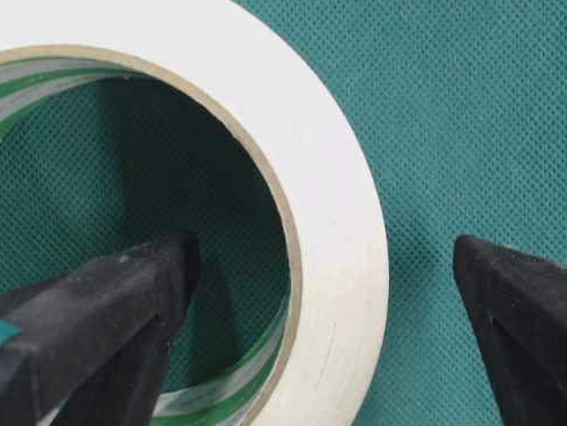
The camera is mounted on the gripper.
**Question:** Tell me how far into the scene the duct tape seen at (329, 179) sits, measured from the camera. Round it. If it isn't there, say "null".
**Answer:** 12 cm

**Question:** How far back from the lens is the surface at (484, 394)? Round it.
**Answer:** 18 cm

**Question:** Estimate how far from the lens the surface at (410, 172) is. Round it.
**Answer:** 18 cm

